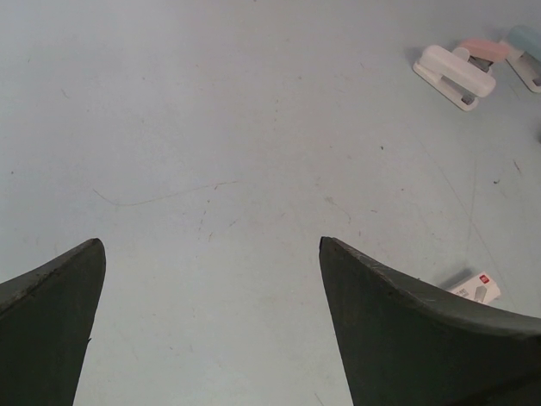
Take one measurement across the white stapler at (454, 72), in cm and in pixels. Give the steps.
True size ≈ 10.3 cm
Edge pixels: (425, 48), (484, 96)
Size in the image = √((484 - 425)² + (96 - 48)²) = 76 px
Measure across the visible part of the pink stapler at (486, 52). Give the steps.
True size ≈ 5.6 cm
Edge pixels: (467, 39), (500, 61)
Size in the image = √((500 - 467)² + (61 - 39)²) = 40 px
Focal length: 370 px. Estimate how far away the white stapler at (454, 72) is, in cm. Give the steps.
Distance from the camera = focal length × true size / size in the image = 370 × 10.3 / 76 = 50.1 cm
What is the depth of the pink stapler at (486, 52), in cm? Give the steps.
Distance from the camera = focal length × true size / size in the image = 370 × 5.6 / 40 = 51.8 cm
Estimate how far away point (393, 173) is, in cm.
47.1
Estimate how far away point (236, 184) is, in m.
0.439
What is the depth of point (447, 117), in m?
0.520
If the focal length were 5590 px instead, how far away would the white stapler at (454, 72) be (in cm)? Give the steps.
Distance from the camera = focal length × true size / size in the image = 5590 × 10.3 / 76 = 757.6 cm
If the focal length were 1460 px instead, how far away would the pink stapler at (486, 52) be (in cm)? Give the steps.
Distance from the camera = focal length × true size / size in the image = 1460 × 5.6 / 40 = 204.4 cm
